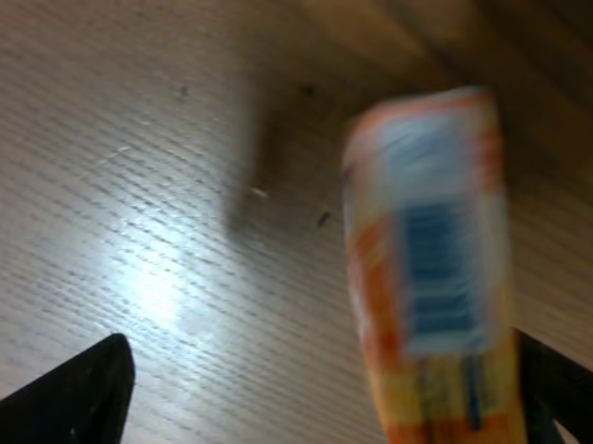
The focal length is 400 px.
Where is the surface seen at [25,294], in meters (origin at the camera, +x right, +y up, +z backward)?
(-0.096, -0.026, -0.143)

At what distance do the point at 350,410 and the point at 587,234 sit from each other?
107 millimetres

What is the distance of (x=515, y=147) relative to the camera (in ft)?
0.415

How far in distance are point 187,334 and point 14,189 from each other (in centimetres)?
7.6

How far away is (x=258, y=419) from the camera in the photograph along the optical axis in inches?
6.21

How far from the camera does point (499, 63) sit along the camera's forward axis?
0.391 ft

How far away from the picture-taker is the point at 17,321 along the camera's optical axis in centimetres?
14.6

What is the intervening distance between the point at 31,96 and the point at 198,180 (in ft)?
0.184

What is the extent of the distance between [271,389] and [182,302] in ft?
0.157

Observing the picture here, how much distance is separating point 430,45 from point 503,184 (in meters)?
0.051

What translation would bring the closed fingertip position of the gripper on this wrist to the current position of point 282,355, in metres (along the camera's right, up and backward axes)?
(-0.007, -0.015, -0.054)

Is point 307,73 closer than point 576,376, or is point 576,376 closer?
point 576,376

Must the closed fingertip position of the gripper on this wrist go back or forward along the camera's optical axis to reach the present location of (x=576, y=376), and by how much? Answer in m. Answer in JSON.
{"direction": "back", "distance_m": 0.028}

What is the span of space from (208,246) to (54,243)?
52 mm

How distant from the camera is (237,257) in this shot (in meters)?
0.138

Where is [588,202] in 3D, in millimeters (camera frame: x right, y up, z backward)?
(98, 6, -131)

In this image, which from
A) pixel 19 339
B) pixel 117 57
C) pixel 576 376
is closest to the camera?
pixel 576 376

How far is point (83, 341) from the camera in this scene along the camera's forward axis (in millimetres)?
148

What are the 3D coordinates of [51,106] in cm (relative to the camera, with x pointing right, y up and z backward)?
(-7.6, 3.6, -12.5)

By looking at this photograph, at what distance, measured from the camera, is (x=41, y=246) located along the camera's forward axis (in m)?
0.138

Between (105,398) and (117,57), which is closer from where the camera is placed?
(105,398)

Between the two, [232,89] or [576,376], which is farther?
[232,89]

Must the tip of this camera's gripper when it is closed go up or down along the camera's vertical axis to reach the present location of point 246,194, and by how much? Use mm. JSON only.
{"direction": "up", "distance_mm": 44}

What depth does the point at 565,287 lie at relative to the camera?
0.460 ft

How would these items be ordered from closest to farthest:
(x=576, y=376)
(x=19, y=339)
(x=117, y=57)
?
(x=576, y=376), (x=117, y=57), (x=19, y=339)

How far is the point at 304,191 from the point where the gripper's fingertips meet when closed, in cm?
5.8

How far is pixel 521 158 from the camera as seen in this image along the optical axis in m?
0.127
